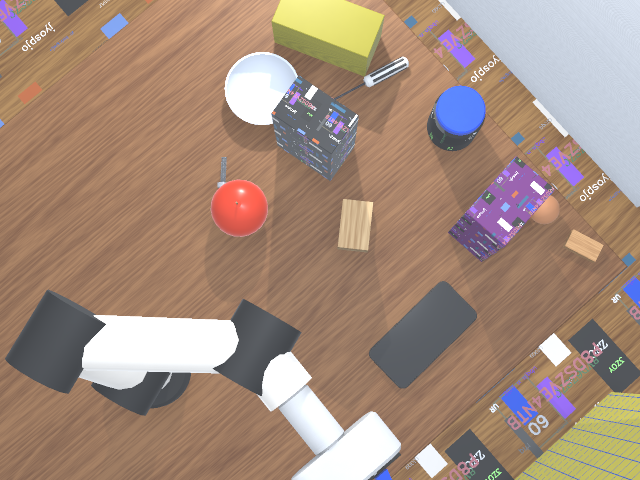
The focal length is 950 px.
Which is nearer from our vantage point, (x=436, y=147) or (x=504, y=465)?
(x=436, y=147)

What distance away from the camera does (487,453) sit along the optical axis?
6.611 feet

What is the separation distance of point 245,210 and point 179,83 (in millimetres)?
237

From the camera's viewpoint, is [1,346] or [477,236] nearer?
[477,236]

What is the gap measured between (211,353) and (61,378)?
0.16 meters

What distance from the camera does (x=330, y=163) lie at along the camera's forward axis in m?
1.26

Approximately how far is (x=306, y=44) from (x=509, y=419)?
1.03 m

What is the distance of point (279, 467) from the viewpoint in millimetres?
1320

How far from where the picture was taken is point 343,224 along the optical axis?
1.34 m

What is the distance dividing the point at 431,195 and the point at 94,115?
19.80 inches

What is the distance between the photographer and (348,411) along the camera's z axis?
133.0 cm

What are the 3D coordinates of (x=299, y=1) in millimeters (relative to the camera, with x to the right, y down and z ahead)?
(-28, -330, 1319)

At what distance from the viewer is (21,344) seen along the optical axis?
1.02m

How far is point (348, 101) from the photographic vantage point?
1.39 m

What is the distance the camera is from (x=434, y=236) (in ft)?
4.47

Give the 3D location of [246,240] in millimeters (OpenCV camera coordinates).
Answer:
(-105, 1, 1362)

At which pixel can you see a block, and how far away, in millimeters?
(355, 225), 1339 millimeters

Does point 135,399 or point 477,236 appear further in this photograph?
point 477,236
